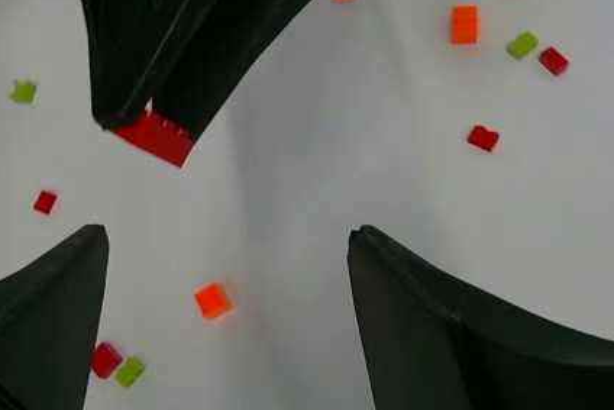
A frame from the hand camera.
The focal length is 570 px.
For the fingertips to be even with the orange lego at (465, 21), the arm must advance 228 mm.
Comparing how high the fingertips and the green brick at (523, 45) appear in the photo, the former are lower.
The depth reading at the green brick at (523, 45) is 357 mm.
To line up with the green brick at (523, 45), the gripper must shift right.
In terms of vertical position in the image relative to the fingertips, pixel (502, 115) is further up.
